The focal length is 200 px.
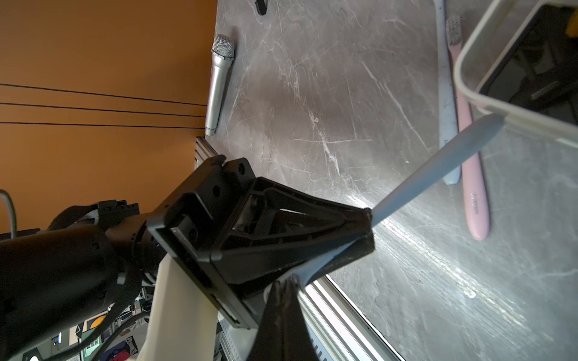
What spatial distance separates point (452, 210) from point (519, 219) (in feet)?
0.138

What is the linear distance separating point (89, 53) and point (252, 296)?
2.017 feet

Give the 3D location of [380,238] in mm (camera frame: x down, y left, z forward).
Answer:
(73, -123, 253)

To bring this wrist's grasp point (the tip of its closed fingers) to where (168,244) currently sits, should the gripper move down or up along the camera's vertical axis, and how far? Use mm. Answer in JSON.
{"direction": "up", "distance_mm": 18}

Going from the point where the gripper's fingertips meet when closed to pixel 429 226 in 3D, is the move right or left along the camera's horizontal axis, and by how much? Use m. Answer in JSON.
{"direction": "right", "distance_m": 0.154}

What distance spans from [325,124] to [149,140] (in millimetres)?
554

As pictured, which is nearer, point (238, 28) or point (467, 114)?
point (467, 114)

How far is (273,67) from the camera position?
36.4 cm

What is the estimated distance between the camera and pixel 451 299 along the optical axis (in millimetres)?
206

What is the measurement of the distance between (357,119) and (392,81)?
0.054 meters

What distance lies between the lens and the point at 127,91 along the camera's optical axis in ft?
1.696

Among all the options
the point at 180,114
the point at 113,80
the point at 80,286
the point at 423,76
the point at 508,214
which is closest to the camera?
the point at 80,286

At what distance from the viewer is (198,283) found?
0.377ft

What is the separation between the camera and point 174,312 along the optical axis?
96 millimetres

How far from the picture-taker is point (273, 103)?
1.230ft

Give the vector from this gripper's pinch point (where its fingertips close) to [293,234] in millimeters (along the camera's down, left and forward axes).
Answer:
(-22, -5, 11)

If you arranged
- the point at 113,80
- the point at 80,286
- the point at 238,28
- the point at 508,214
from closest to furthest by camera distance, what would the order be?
1. the point at 80,286
2. the point at 508,214
3. the point at 238,28
4. the point at 113,80

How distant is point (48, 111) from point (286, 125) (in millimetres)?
540

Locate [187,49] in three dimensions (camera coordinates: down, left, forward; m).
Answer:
(-0.321, 0.258, 0.552)

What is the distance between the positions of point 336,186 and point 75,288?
268mm

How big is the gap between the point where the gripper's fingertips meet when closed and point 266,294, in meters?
0.022

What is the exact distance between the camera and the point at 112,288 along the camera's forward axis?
0.130 metres

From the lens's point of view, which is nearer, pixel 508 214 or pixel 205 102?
pixel 508 214

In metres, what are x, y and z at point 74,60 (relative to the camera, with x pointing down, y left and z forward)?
(-0.234, 0.451, 0.438)

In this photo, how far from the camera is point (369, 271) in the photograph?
0.270 meters

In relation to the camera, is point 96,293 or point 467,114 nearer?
point 96,293

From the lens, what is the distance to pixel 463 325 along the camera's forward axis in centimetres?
20.1
